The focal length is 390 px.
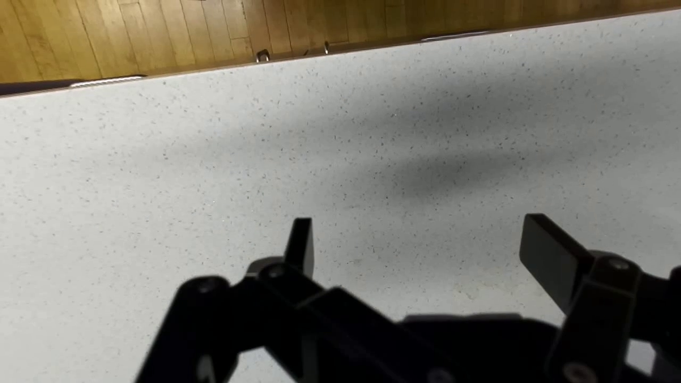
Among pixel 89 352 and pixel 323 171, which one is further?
pixel 89 352

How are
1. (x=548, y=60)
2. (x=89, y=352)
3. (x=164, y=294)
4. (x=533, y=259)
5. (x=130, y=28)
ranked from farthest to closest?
1. (x=130, y=28)
2. (x=89, y=352)
3. (x=164, y=294)
4. (x=548, y=60)
5. (x=533, y=259)

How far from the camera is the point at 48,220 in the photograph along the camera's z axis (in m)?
0.418

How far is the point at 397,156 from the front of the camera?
0.407 m

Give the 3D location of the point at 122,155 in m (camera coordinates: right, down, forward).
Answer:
(-0.225, -0.032, 0.394)

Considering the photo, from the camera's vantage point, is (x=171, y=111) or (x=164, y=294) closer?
(x=171, y=111)

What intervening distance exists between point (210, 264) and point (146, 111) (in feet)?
0.596

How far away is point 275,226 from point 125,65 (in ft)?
3.467

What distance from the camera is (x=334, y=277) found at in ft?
1.516

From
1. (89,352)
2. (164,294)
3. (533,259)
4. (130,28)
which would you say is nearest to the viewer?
(533,259)

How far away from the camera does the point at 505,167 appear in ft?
1.366

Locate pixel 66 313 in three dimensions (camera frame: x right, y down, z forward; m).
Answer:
(-0.333, 0.152, 0.466)

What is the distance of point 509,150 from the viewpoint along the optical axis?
0.410 meters

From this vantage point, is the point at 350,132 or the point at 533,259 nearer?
the point at 533,259

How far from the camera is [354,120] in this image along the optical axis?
39.0cm

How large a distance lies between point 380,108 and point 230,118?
0.489ft

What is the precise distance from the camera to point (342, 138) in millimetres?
397

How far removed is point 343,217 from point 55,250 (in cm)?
32.2

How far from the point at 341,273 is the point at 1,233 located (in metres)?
0.373

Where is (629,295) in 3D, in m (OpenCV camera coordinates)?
(0.067, 0.026, 0.092)

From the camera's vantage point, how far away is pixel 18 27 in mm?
1148

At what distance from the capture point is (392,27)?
1.259 m

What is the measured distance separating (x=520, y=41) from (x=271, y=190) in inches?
11.28
